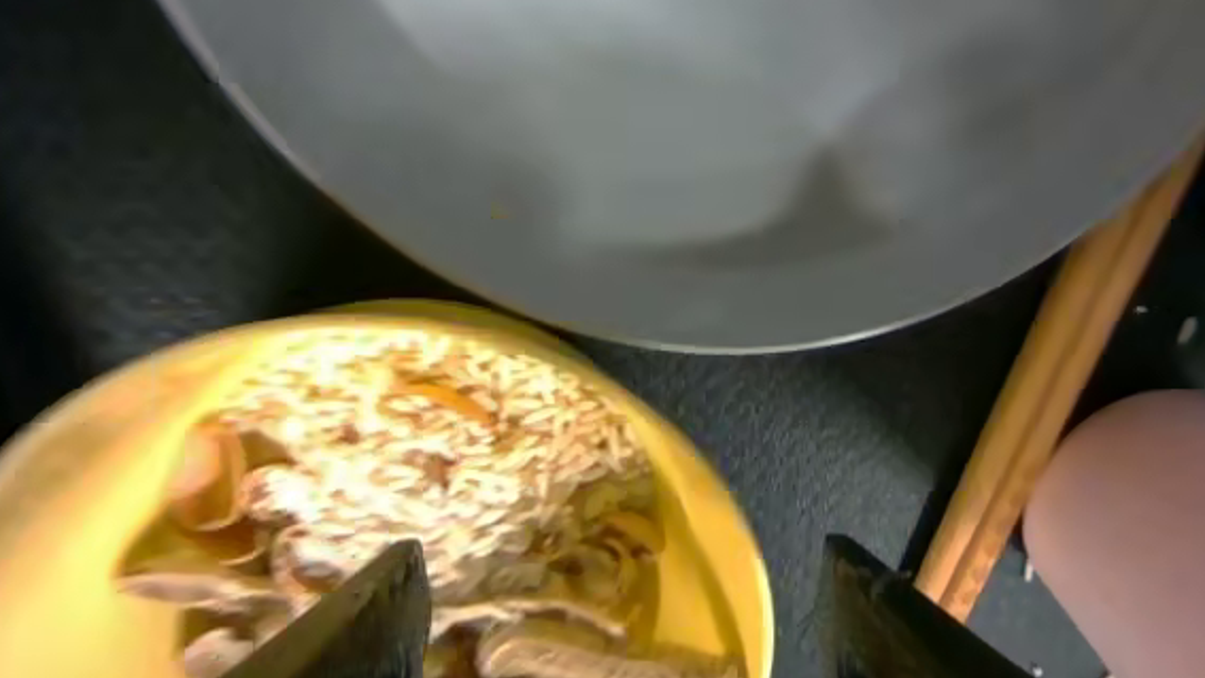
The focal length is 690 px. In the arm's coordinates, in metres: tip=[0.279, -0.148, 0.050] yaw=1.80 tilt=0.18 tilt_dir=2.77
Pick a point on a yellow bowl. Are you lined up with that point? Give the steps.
Yellow bowl: at (62, 647)
Spot straight below the gripper: (601, 436)
Offset right in the picture ≈ -0.093 m
Offset up in the picture ≈ -0.026 m
Picture right, in the arm's axes = (cos(yaw), sin(yaw)) = (cos(1.80), sin(1.80)) = (-0.227, 0.974)
Picture up, in the arm's axes = (-sin(yaw), cos(yaw)) = (-0.974, -0.227)
Move = offset right × picture right + offset up × picture up = -0.093 × (-0.227, 0.974) + (-0.026) × (-0.974, -0.227) = (0.046, -0.085) m
Target = tip + move = (0.279, -0.148) + (0.046, -0.085) = (0.325, -0.233) m
Distance to move = √(0.046² + (-0.085)²) = 0.097 m
Lined up (within 0.02 m)? 0.097 ≥ 0.02, so no
